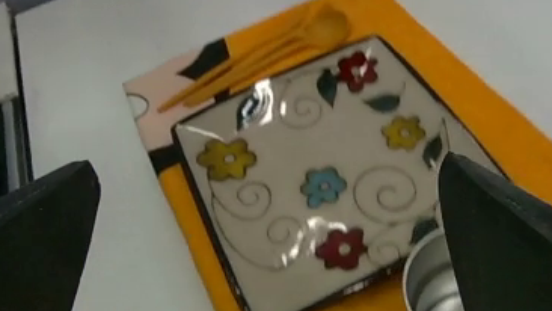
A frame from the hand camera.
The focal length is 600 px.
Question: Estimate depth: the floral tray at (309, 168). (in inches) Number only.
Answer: 18.8

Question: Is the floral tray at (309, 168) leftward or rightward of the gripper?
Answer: right

